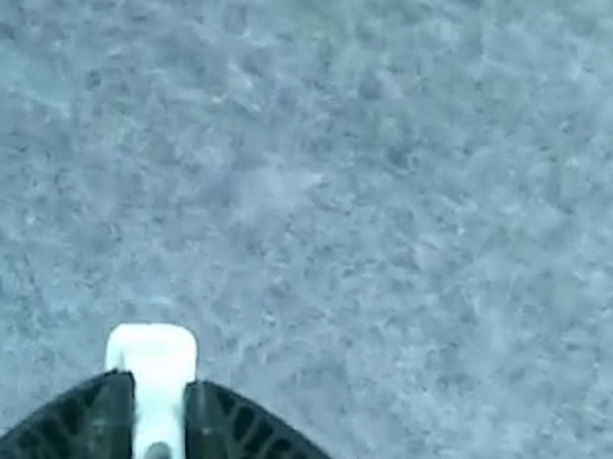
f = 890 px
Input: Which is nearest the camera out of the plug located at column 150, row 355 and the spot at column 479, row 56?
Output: plug located at column 150, row 355
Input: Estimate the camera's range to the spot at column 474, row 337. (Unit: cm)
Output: 20.7
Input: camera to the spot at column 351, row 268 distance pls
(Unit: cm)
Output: 20.6
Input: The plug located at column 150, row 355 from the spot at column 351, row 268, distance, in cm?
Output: 7.3
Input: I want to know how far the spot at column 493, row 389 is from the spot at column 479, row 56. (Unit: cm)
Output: 7.5
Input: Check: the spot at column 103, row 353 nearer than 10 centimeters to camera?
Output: No.
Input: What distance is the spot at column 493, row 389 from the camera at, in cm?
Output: 20.7
